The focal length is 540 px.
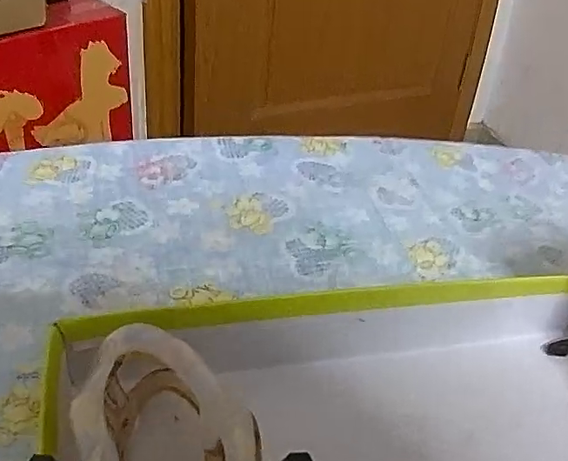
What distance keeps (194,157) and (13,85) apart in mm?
410

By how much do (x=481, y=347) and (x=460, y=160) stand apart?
0.564 ft

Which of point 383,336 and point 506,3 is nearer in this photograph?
point 383,336

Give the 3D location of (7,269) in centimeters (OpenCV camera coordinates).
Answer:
(-12.2, 1.4, 21.4)

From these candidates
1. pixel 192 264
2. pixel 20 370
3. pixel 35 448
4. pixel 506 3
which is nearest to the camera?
pixel 35 448

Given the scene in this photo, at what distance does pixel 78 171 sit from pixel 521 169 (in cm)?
30.0

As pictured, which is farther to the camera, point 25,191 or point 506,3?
point 506,3

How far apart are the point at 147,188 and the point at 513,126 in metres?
1.363

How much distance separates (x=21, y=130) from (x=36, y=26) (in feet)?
0.455

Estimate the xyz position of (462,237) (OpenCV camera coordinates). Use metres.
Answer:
(0.098, 0.001, 0.283)

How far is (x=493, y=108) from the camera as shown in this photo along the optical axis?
143.9 cm

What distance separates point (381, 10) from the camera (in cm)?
103.7

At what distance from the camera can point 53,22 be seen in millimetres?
597

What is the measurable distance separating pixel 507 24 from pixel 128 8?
101.7 centimetres

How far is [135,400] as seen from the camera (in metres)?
0.141

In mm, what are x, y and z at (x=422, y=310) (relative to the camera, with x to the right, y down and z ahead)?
(53, 29, 198)

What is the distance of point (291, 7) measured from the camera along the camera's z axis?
0.911m

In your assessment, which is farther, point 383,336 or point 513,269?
point 513,269

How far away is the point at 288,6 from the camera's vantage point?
90.7cm

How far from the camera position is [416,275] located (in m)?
0.250

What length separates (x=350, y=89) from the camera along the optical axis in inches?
43.85

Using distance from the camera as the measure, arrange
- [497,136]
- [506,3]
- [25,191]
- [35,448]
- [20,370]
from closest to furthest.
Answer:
[35,448] < [20,370] < [25,191] < [506,3] < [497,136]

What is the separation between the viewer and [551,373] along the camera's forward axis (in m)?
0.212
